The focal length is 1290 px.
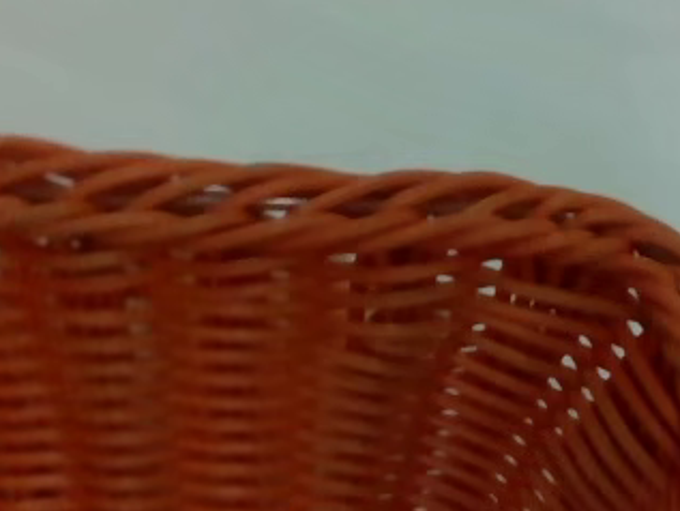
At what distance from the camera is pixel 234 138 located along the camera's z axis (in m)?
0.380

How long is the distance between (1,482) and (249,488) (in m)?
0.044

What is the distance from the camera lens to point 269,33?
41.7 cm

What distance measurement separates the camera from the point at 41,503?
0.244m

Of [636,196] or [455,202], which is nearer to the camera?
[455,202]

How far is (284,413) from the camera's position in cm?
23.4

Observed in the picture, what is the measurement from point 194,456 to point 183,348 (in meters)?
0.028

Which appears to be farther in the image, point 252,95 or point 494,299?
point 252,95

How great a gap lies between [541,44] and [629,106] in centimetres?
3.9

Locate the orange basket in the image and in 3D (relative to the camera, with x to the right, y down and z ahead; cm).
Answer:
(387, 449), at (0.9, 3.7, 24.6)

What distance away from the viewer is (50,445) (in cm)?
23.5

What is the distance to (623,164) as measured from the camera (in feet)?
1.399

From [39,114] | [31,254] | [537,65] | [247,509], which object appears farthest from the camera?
[537,65]

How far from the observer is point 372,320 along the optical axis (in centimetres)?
22.1

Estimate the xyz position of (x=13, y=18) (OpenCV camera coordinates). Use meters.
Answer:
(-0.094, -0.069, 0.388)

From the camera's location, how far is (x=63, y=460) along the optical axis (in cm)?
23.7

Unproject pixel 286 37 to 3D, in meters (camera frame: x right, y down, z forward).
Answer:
(-0.017, -0.070, 0.418)

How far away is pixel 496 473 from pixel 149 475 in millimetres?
65
